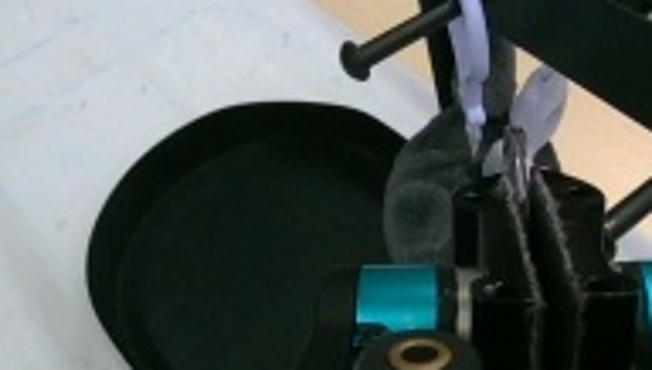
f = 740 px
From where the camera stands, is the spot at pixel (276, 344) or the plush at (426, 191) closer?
The plush at (426, 191)

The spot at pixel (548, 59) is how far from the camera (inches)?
6.5 in

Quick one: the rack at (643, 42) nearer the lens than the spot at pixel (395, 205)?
Yep

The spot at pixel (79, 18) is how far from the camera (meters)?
0.512 m

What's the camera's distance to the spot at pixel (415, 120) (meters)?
0.398 m

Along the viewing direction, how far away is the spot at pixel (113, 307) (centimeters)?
35.2 cm

